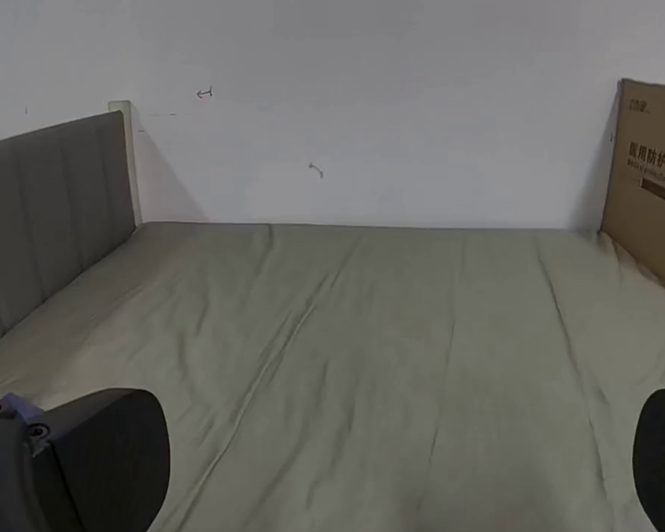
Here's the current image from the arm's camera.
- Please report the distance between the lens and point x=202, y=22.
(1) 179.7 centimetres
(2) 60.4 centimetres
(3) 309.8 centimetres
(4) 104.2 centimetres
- 4
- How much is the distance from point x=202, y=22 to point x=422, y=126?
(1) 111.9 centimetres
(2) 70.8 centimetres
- 2
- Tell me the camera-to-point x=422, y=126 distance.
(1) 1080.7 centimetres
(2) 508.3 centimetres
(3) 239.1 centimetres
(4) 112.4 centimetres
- 4
